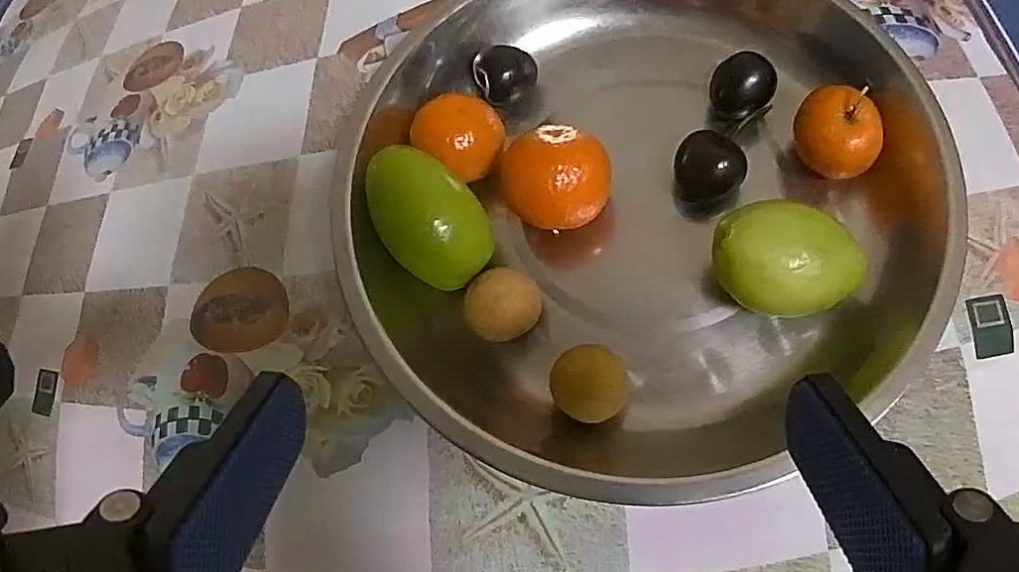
> What's the depth to the small round tan fruit at (502, 303)?
Depth: 20 centimeters.
> Kindly provide the distance between the tangerine at (552, 169) and the big shiny metal bowl at (623, 26).
Looks like 10 centimeters.
> will need to grip the small round tan fruit at (502, 303), how wide is it
Maybe 3 centimeters.
> Would the tangerine at (552, 169) go between two walls 1.7 centimeters apart? Write 1 for yes and 0 for no.
0
> From the camera's point of view, which is nearer: the tangerine at (552, 169) or the big shiny metal bowl at (623, 26)?
The tangerine is closer.
